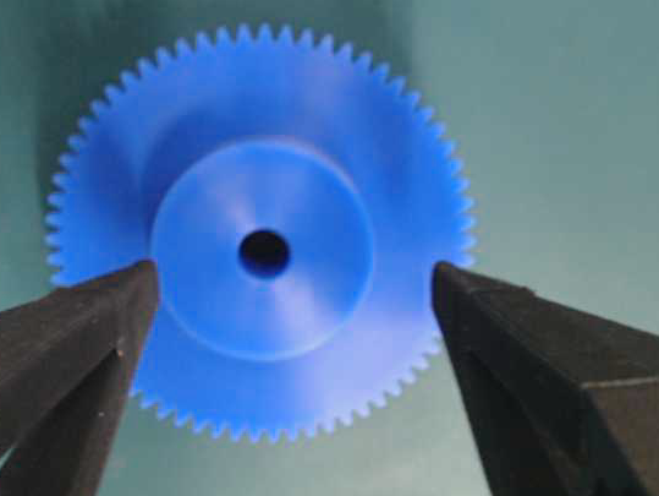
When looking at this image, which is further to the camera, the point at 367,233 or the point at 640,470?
the point at 367,233

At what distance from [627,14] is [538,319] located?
0.116m

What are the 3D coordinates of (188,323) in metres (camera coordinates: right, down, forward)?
(-0.031, 0.016, 0.169)

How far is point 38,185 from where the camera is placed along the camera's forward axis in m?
0.197

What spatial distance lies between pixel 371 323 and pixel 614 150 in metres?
0.083

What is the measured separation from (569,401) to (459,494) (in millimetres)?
137

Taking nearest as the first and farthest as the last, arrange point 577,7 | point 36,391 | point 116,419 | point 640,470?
1. point 640,470
2. point 36,391
3. point 116,419
4. point 577,7

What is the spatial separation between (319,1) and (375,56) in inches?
0.77

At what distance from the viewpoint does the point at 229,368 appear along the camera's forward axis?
0.181 metres

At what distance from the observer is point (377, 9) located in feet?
0.643

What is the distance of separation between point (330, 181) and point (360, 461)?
3.59 inches

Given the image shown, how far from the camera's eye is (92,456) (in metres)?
0.132

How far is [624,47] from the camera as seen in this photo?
0.664ft

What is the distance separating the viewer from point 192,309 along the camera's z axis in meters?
0.168

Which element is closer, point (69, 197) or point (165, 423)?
point (69, 197)

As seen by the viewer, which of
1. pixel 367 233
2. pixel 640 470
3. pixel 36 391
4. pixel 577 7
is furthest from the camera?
pixel 577 7

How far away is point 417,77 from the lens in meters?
0.199

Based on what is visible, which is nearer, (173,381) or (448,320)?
(448,320)

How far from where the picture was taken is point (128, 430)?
0.214m

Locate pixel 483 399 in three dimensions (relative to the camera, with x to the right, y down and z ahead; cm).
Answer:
(2.7, 2.7, 13.8)

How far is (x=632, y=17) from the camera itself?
202mm

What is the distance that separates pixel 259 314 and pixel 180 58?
0.058m

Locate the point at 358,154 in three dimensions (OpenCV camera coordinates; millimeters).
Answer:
(6, -20, 168)
